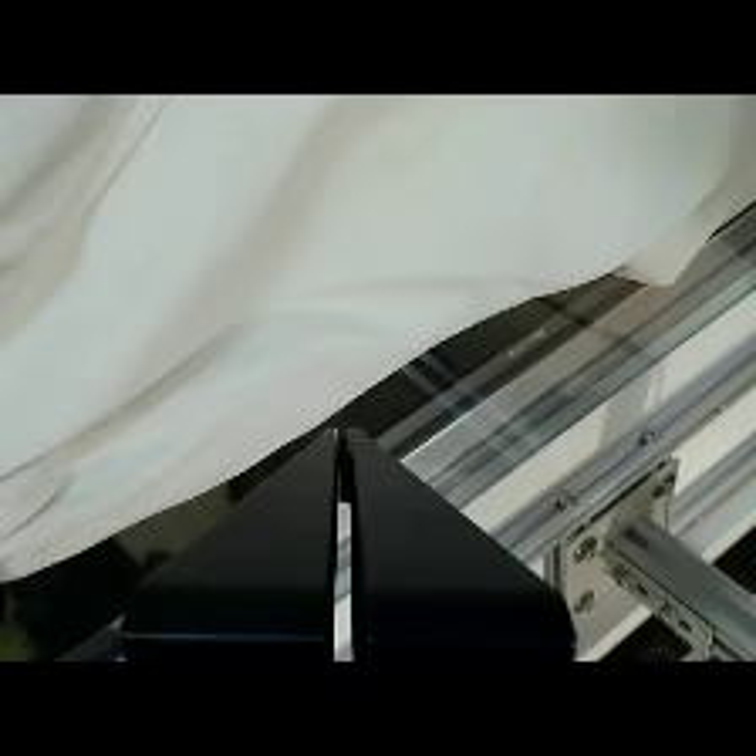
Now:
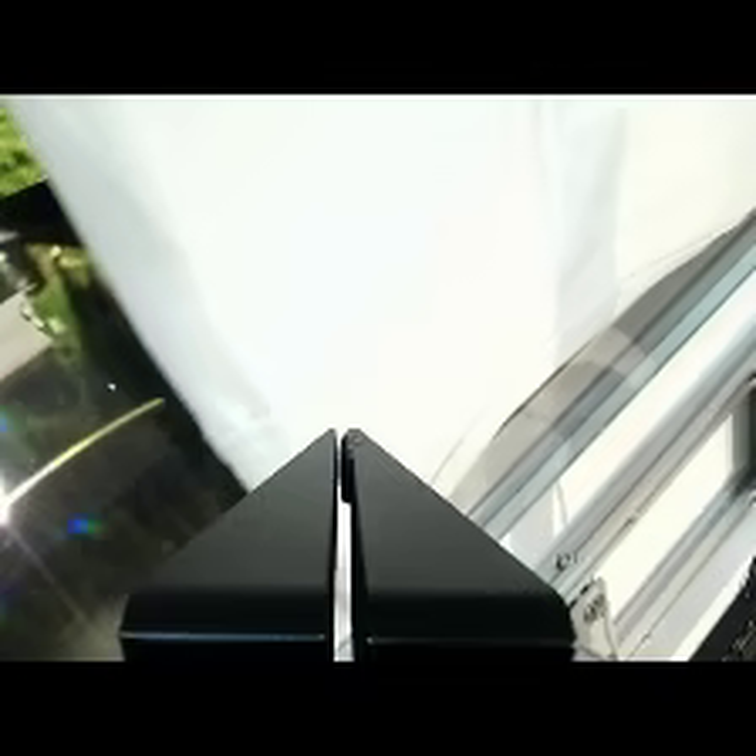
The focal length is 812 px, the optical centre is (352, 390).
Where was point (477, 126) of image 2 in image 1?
out of view
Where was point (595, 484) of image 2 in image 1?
[693, 369]
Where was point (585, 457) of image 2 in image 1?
[692, 341]
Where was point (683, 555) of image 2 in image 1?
[747, 453]
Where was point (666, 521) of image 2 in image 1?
[743, 418]
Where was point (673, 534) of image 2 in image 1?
[745, 432]
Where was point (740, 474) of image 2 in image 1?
out of view
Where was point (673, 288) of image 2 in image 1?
out of view
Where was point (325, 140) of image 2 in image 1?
out of view
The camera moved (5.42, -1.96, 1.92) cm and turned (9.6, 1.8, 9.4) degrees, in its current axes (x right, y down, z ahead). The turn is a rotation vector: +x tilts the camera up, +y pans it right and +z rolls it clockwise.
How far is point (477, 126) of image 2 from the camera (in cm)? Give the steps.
Same point in image 1: out of view, so can't triangulate
Depth ≈ 36.1 cm
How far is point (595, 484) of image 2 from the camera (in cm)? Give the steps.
Same point in image 1: (693, 369)
Lens distortion: small
With the camera's turn undone = (693, 369) rotated by (-9.6, -1.8, -9.4) degrees = (668, 451)
Parallax in x = 668 - 595 = 73 px
Pixels from centre = 668 - 352 = 316 px
Depth = (focal length * move right - pixels from centre * move ahead) / parallax = (812 * 5.42 - 316 * 1.92) / 73 = (4401.04 - 606.72) / 73 = 3794.32 / 73 = 52.0 cm
